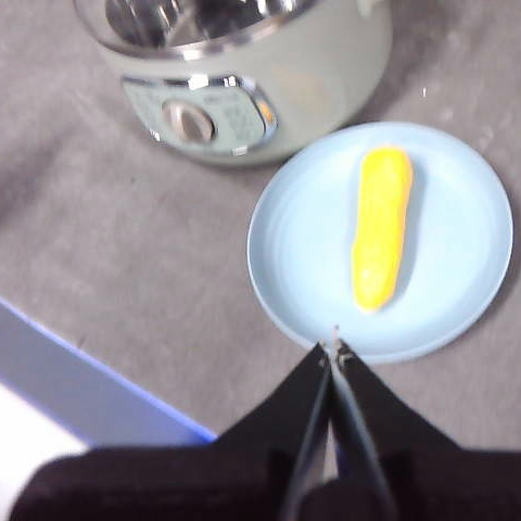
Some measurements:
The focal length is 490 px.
- Could you tell me how long the yellow corn at (380, 227) is in the real world, in centimeters? Round it.
- approximately 13cm
- Before I pick it up, is the yellow corn at (380, 227) wider than 7cm?
- no
- What's the as-the-crow-flies distance from the sage-green steamer at (303, 65) to the light-blue plate at (459, 232), in centimeters? Round it.
- approximately 17cm
